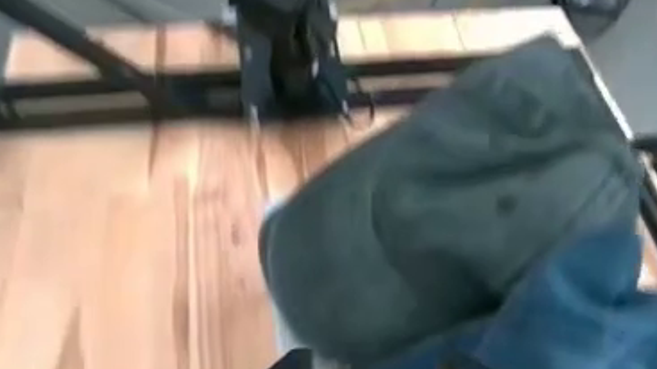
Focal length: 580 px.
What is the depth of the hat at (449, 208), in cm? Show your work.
Real size ≈ 21.2 cm
Endpoints: (280, 313), (609, 110)
Size in pixels = √((609 − 280)² + (313 − 110)²) = 387 px
Depth = focal length × real size ÷ size in pixels = 580 × 21.2 ÷ 387 = 31.8 cm
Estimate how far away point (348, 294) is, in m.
0.33
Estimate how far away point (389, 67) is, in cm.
74.3
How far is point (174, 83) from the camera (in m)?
0.69
